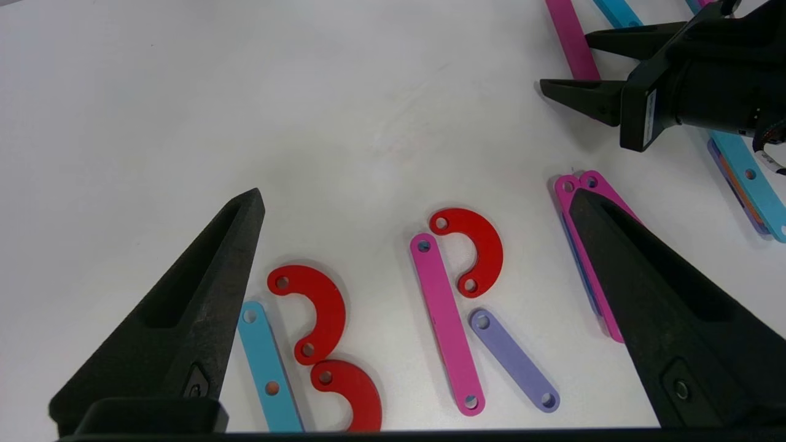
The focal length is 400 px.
Length of the pink strip @ (432, 275)? No need to be exact. Tell me briefly.
close to 5 inches

Estimate depth: the light-blue strip @ (279, 409). No need to be exact. Tell me briefly.
10 inches, roughly.

